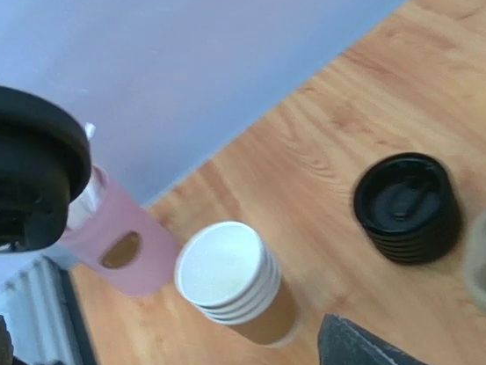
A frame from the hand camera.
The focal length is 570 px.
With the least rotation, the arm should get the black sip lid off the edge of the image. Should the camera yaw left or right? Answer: Left
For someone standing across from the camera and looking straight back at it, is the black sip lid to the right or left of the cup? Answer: Left
